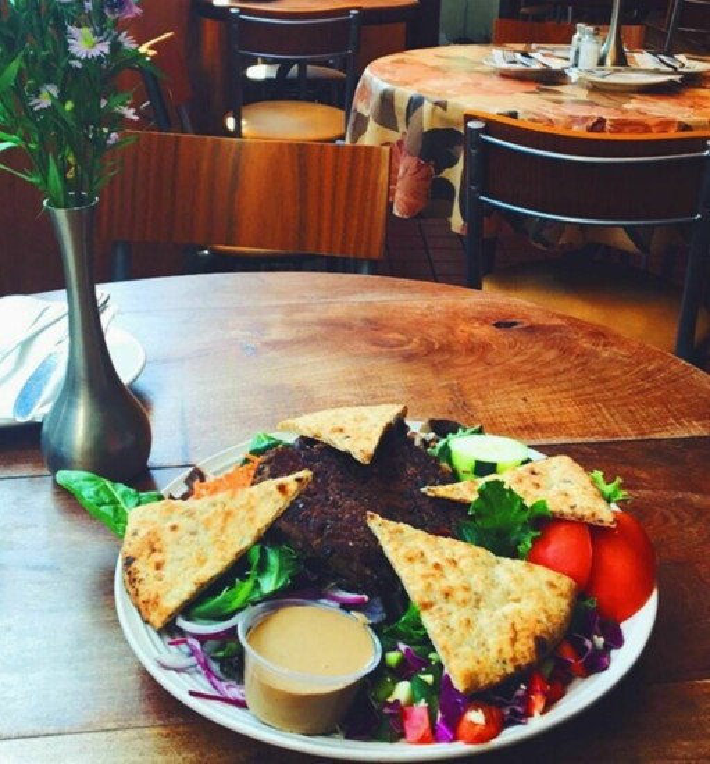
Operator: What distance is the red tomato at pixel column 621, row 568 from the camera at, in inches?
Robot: 31.3in, roughly.
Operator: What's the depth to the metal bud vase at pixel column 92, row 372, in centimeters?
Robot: I'd estimate 89.7cm.
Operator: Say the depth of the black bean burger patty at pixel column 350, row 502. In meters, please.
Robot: It's 0.818m away.
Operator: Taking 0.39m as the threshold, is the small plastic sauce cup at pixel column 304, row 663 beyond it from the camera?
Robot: yep
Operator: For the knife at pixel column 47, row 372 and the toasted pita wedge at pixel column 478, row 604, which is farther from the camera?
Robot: The knife is further away.
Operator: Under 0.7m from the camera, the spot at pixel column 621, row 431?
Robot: nope
